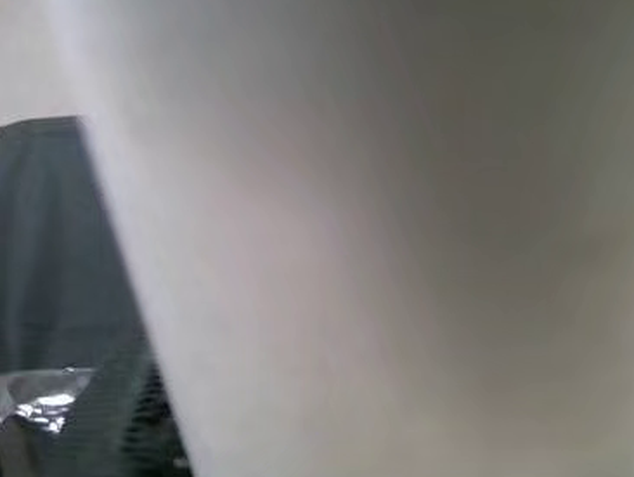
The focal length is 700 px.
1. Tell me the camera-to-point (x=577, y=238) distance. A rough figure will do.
~5 centimeters.
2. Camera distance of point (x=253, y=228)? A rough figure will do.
~5 centimeters.
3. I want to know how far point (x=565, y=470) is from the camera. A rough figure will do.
~6 centimeters.
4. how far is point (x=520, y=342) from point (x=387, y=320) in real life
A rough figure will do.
~1 centimeter.
